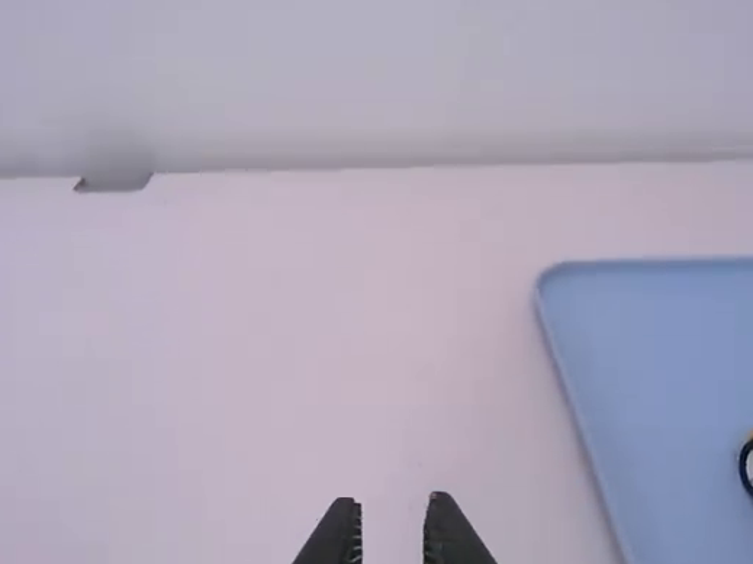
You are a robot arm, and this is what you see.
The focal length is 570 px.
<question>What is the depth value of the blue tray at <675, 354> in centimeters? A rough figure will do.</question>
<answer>34</answer>
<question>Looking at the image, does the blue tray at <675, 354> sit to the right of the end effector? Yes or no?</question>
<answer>Yes</answer>
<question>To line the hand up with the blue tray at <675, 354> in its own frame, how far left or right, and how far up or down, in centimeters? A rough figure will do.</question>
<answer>right 17; down 9</answer>
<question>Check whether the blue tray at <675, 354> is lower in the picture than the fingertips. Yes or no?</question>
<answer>No</answer>
